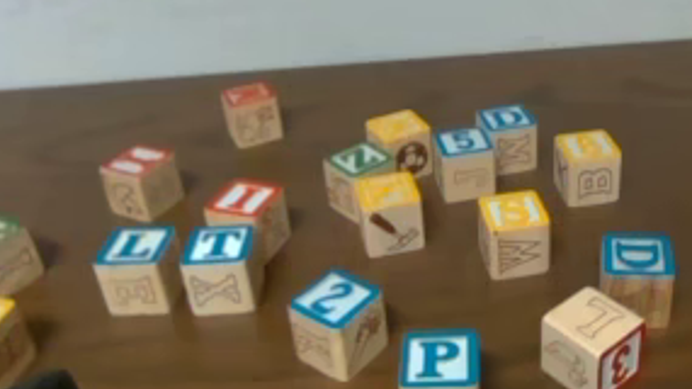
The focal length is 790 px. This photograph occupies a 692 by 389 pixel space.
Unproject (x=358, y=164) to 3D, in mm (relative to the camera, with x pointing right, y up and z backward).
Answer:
(8, 17, -429)

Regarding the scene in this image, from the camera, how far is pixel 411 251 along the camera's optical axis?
0.409 m

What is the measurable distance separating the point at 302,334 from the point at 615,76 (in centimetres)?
33.2

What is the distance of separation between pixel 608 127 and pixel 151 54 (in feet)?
1.147

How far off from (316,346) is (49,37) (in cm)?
39.6

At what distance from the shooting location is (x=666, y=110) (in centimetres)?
50.1

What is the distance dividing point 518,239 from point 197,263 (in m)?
0.148

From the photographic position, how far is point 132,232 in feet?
1.320

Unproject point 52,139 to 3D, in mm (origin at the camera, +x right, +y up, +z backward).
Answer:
(-194, 38, -569)

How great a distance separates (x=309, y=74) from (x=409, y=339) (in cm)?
34.2

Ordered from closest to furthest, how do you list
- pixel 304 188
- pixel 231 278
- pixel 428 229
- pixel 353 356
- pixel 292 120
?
pixel 353 356 → pixel 231 278 → pixel 428 229 → pixel 304 188 → pixel 292 120

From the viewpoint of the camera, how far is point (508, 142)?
0.441 metres

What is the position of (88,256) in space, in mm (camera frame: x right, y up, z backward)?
(-132, -32, -445)

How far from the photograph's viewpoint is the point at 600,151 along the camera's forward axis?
1.342 feet

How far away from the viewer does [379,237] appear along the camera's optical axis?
0.402 meters

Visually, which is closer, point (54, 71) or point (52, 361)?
point (52, 361)

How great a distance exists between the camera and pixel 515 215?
373mm

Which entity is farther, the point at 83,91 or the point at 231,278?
the point at 83,91

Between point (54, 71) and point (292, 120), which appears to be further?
point (54, 71)

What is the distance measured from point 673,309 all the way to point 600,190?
9.0cm

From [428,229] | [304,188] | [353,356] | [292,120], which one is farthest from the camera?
[292,120]

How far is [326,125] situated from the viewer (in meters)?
0.540

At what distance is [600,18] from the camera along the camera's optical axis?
595 millimetres
